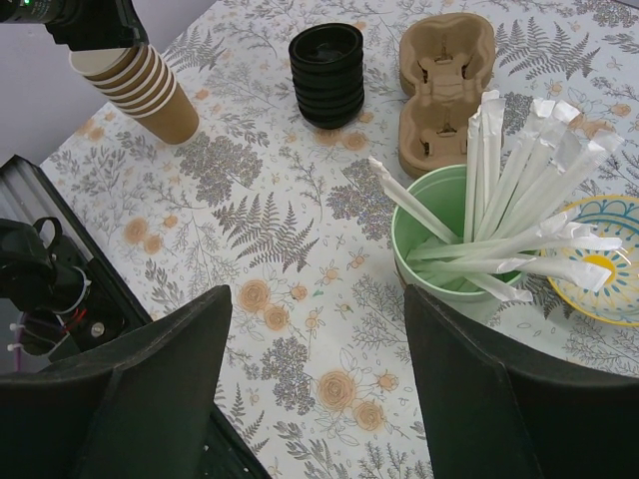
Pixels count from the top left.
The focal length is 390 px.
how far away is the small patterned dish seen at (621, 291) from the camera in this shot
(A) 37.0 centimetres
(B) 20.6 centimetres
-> (A)
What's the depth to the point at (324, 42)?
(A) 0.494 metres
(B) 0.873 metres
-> (A)
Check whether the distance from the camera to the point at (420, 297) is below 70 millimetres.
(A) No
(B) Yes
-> (A)
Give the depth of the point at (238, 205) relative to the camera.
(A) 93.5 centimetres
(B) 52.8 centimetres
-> (B)
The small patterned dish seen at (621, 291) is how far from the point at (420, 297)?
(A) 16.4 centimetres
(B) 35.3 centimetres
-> (B)
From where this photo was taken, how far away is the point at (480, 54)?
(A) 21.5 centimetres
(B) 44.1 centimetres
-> (B)
